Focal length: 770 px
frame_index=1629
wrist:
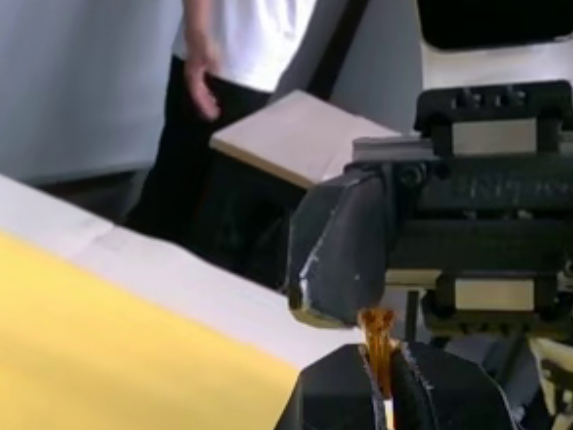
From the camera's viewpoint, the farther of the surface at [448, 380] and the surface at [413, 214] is the surface at [413, 214].
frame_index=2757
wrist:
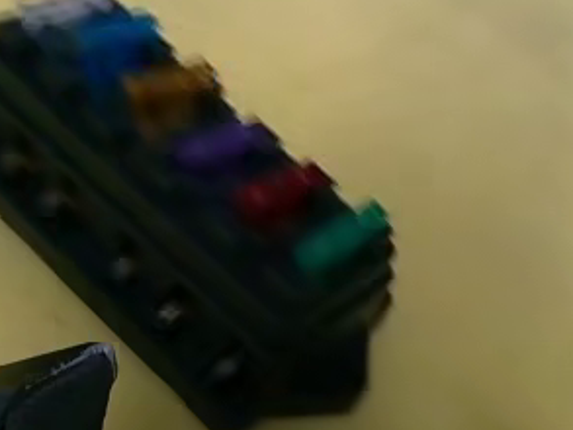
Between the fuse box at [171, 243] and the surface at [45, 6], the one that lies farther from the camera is the surface at [45, 6].
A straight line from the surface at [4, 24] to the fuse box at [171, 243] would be 6.2 centimeters long.
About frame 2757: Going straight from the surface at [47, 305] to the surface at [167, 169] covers 4.3 centimeters.
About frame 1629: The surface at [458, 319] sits 18.8 centimeters from the camera.
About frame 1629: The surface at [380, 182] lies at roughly 18.9 centimeters from the camera.
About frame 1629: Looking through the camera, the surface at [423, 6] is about 19.5 centimeters away.
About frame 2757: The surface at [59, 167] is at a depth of 16.8 centimeters.
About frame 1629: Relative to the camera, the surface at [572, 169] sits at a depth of 17.9 centimeters.
